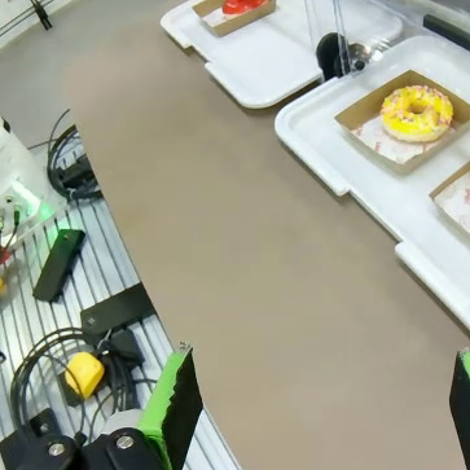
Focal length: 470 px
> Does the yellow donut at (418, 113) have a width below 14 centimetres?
Yes.
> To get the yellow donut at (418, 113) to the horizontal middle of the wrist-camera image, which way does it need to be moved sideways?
Left.
